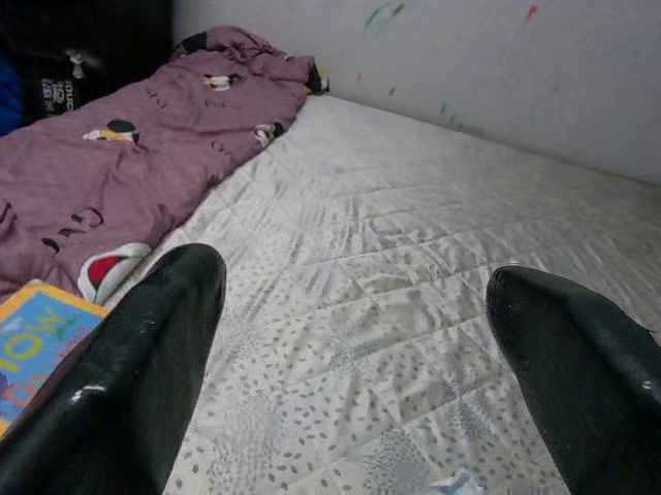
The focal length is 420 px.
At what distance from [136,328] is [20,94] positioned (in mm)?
1575

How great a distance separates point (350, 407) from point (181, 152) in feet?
1.944

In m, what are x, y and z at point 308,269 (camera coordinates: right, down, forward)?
(-0.039, 0.032, 0.656)

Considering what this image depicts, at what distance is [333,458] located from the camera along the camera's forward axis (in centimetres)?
42.1

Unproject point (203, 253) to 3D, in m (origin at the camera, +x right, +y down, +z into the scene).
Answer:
(-0.029, 0.001, 0.094)

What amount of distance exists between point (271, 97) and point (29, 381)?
3.105ft

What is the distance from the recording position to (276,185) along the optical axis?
850mm

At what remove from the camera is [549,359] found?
7.6 cm

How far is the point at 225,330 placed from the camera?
0.526 metres

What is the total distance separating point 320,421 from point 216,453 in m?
0.111

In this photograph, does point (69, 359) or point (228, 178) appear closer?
point (69, 359)

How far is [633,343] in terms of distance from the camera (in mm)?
62

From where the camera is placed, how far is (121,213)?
2.060 feet

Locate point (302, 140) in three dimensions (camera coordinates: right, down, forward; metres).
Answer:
(-0.078, -0.275, 1.054)

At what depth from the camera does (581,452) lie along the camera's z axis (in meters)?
0.068

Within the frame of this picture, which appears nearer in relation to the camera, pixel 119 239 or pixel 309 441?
pixel 309 441

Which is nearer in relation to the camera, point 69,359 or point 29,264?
point 69,359

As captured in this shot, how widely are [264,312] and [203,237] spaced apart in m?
0.185

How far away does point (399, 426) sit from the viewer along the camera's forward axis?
1.525 ft

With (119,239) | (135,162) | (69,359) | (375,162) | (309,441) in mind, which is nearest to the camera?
(69,359)

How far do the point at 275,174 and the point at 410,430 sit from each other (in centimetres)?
58.9

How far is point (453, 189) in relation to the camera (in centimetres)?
100.9

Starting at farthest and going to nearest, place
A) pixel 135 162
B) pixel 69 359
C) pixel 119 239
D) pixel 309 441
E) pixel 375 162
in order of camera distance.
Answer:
1. pixel 375 162
2. pixel 135 162
3. pixel 119 239
4. pixel 309 441
5. pixel 69 359
